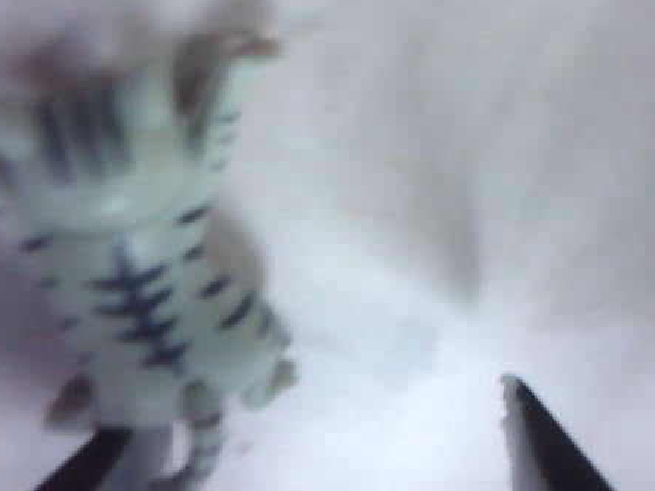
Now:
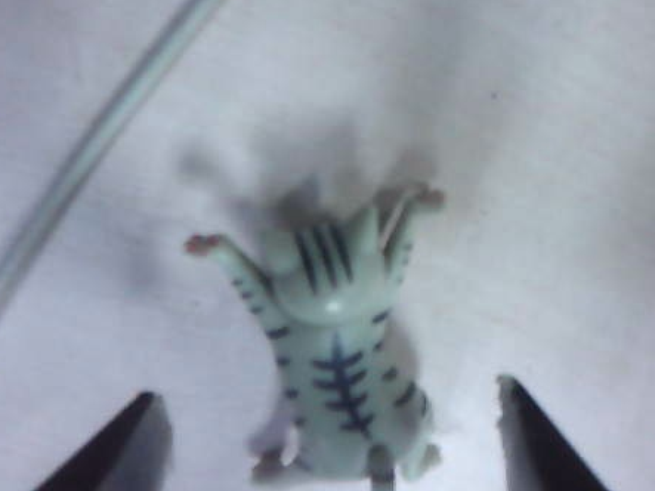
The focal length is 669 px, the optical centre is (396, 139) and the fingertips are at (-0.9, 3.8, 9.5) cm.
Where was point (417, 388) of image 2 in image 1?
[258, 300]
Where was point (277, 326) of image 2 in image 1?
[29, 235]
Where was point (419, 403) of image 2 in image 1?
[256, 321]
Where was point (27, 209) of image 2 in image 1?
out of view
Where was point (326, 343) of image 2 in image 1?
[107, 256]
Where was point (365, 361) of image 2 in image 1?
[172, 275]
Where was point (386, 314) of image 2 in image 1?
[205, 208]
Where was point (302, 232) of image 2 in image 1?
[53, 102]
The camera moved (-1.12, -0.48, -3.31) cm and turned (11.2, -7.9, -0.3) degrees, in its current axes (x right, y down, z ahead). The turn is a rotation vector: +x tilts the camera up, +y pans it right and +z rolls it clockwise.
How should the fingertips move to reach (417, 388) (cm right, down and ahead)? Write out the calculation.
Match in image 1: (258, 300)
Lens distortion: small
With the camera's turn undone = (258, 300) rotated by (-11.2, 7.9, 0.3) degrees = (345, 442)
Parallax in x = 345 - 417 = -72 px
Pixels from centre = 345 - 396 = -51 px
Depth = (focal length * move right - pixels from centre * move ahead) / parallax = (669 * (-1.12) - (-51) * (-3.31)) / (-72) = (-749.28 - 168.81) / (-72) = -918.09 / (-72) = 12.8 cm
Right of the camera = (x - centre x) * depth / focal length = (417 - 396) * 12.8 / 669 = 0.4 cm
Down from the camera = (y - centre y) * depth / focal length = (388 - 139) * 12.8 / 669 = 4.8 cm
From the fingertips = (right, down, depth) - fingertips = (0.4, 4.8, 12.8) - (-0.9, 3.8, 9.5) = (1.3, 1.0, 3.3) cm
Between the fingers? no
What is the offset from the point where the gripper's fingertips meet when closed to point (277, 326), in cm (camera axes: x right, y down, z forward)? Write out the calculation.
Match in image 1: (29, 235)
Lens distortion: small
With the camera's turn undone = (29, 235) rotated by (-11.2, 7.9, 0.3) degrees = (127, 362)
Parallax in x = 127 - 277 = -150 px
Pixels from centre = 127 - 396 = -269 px
Depth = (focal length * move right - pixels from centre * move ahead) / parallax = (669 * (-1.12) - (-269) * (-3.31)) / (-150) = (-749.28 - 890.39) / (-150) = -1639.67 / (-150) = 10.9 cm
Right of the camera = (x - centre x) * depth / focal length = (277 - 396) * 10.9 / 669 = -1.9 cm
Down from the camera = (y - centre y) * depth / focal length = (326 - 139) * 10.9 / 669 = 3.0 cm
From the fingertips = (right, down, depth) - fingertips = (-1.9, 3.0, 10.9) - (-0.9, 3.8, 9.5) = (-1.0, -0.8, 1.4) cm
Between the fingers? no
